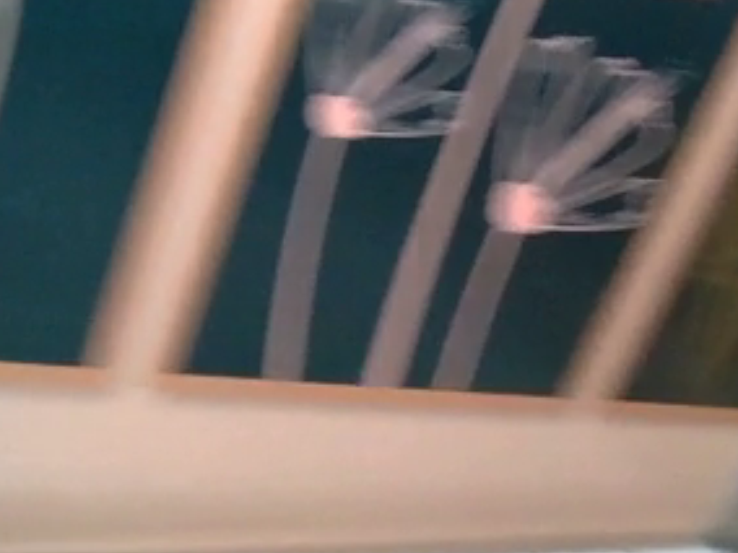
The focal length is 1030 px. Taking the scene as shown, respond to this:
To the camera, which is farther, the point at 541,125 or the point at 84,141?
the point at 541,125

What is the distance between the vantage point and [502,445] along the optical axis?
0.740 metres

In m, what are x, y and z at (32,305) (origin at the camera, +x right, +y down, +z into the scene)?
(-0.169, 0.014, 0.515)

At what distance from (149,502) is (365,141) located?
0.249m

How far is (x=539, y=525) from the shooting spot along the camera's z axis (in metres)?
0.800

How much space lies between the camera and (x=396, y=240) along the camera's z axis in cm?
60.3

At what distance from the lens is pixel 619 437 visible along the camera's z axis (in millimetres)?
802

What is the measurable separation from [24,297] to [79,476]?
0.403 feet

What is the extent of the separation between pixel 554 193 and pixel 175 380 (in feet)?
0.848

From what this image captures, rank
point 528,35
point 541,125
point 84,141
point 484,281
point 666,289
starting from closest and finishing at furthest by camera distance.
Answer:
point 84,141, point 528,35, point 541,125, point 484,281, point 666,289

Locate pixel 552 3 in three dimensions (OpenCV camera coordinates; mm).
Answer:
(102, -153, 570)

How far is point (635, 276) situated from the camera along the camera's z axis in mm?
717

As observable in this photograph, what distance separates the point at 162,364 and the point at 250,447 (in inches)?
3.61

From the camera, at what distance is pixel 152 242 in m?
0.529

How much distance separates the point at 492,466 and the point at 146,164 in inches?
14.35

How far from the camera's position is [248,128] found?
522 mm

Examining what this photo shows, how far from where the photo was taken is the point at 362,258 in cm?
59.8

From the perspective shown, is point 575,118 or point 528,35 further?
point 575,118

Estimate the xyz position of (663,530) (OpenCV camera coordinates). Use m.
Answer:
(0.252, 0.217, 0.894)

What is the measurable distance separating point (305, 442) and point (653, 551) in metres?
0.344

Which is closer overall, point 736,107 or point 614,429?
point 736,107

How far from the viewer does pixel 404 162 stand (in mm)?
577

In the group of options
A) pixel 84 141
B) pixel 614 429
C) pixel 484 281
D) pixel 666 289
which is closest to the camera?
pixel 84 141
